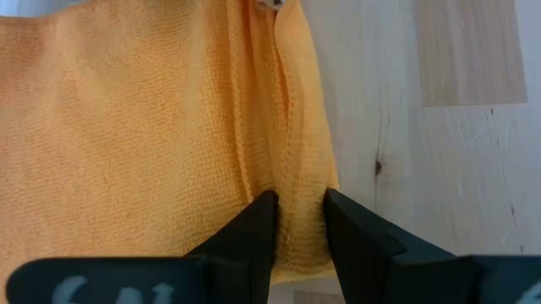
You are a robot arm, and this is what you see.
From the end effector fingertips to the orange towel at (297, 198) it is 0.5 in.
